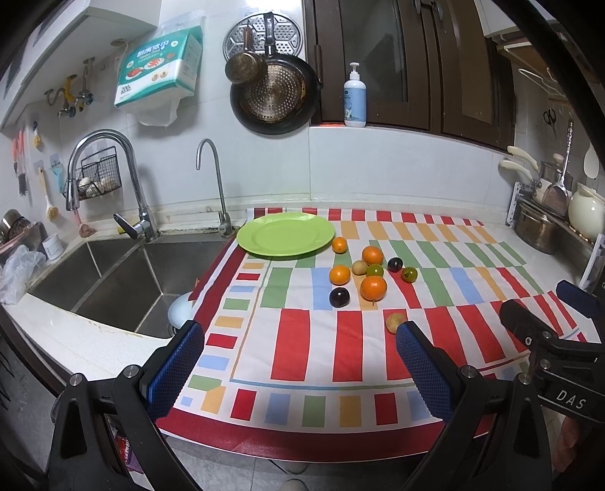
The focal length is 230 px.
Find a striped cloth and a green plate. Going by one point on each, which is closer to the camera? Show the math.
Striped cloth: pixel (363, 355), depth ≈ 25.4 cm
Green plate: pixel (285, 234), depth ≈ 53.6 cm
Compare the depths: 25.4 < 53.6
Closer to the camera: striped cloth
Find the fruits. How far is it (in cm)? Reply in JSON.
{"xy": [372, 287], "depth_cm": 32.2}
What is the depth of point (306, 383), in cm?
22.8
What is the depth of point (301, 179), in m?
0.607
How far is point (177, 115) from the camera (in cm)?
51.0
